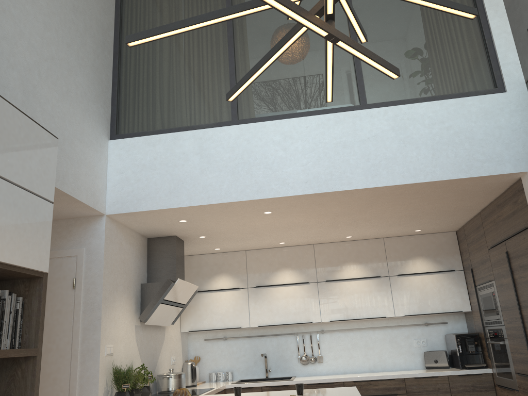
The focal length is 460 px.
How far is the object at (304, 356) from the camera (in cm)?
563.1
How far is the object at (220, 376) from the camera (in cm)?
563.8
